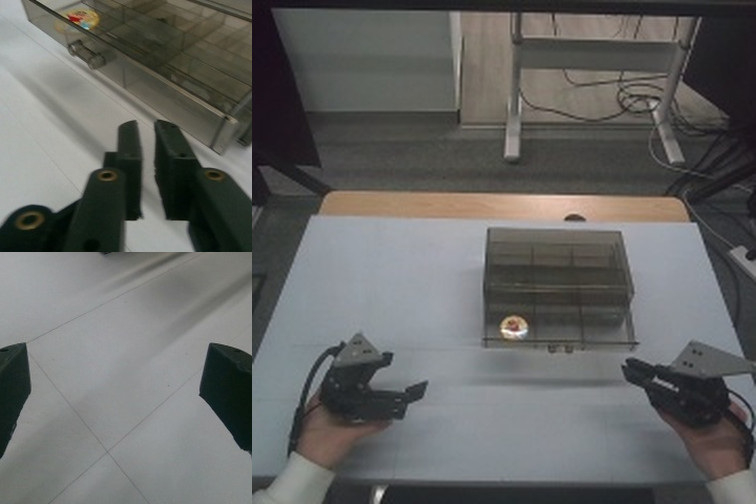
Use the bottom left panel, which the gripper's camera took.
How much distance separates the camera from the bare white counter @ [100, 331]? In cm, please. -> Close to 17.4 centimeters.
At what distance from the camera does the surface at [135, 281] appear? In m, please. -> 0.211 meters.
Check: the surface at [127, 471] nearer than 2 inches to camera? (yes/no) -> no
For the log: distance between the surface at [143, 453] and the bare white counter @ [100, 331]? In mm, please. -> 93 millimeters or so.
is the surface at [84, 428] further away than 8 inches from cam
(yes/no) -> no
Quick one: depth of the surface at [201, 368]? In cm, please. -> Estimated at 18.2 centimeters.
